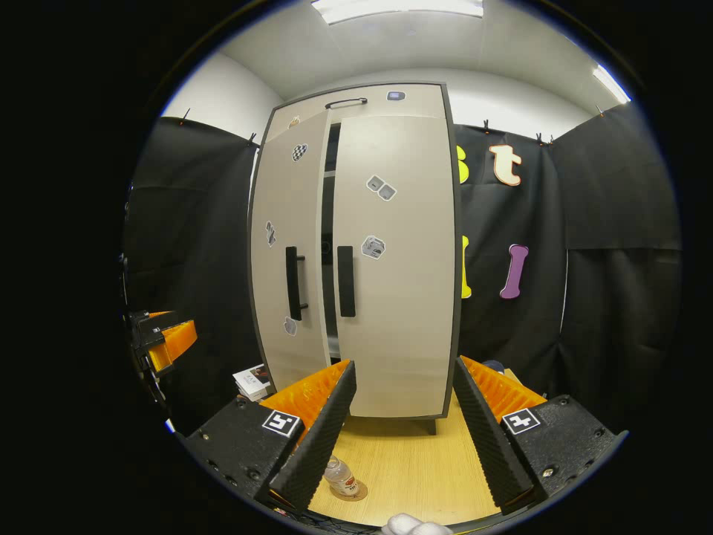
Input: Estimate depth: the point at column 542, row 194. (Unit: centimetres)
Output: Estimated at 78.2 centimetres.
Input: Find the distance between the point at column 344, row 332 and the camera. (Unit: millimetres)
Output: Maybe 453 millimetres.
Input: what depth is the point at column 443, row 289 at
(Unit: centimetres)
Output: The depth is 41.2 centimetres.
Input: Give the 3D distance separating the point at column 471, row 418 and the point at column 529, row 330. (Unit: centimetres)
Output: Best guess: 113.8 centimetres.
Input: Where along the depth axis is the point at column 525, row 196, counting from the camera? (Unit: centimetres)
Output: About 81.3 centimetres.
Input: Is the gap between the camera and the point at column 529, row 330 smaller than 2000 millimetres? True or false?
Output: True
